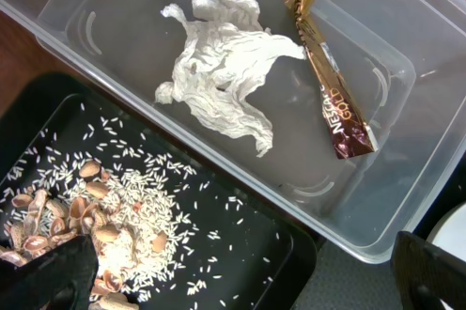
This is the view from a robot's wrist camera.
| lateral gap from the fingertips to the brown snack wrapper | Right 10 centimeters. |
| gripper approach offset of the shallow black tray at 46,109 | 18 centimeters. |
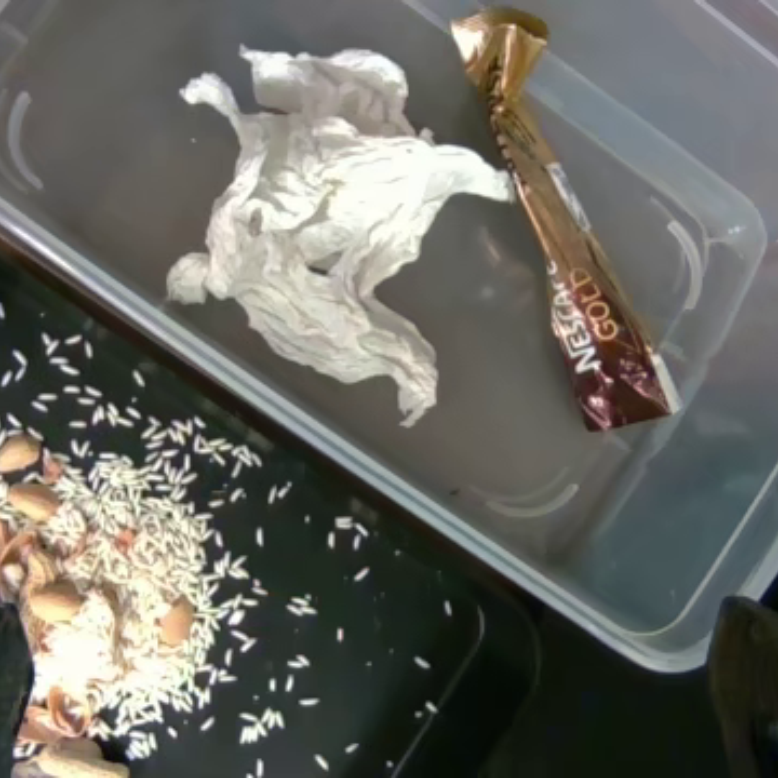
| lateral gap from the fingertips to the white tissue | Left 1 centimeter. |
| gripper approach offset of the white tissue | 18 centimeters. |
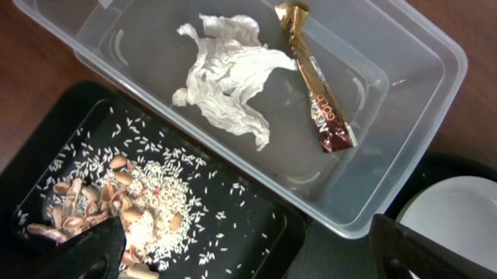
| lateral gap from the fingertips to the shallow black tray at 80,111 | Left 18 centimeters. |
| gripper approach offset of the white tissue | 18 centimeters. |
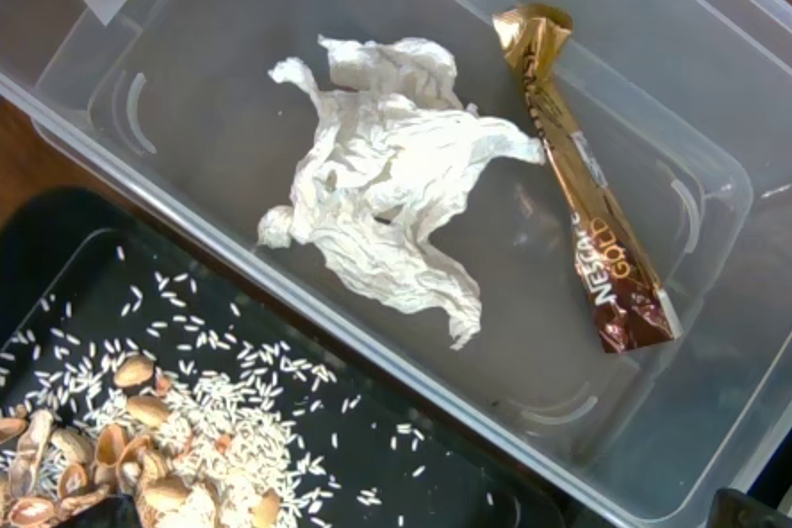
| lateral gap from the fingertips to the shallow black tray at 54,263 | Left 17 centimeters. |
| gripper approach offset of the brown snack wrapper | 17 centimeters. |
